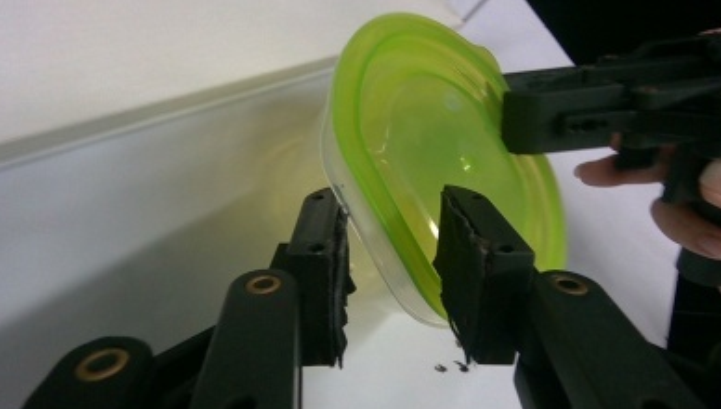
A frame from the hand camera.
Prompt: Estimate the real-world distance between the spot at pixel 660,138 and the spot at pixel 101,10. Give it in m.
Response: 0.191

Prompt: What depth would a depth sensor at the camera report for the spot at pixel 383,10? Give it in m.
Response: 0.232

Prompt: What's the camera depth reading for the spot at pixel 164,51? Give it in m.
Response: 0.138

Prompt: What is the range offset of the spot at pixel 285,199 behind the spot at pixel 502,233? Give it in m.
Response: 0.081

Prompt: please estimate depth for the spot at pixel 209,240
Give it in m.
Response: 0.134

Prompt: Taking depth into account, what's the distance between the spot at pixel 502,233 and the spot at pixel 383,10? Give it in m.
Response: 0.195

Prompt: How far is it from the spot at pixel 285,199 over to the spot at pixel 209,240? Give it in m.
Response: 0.035

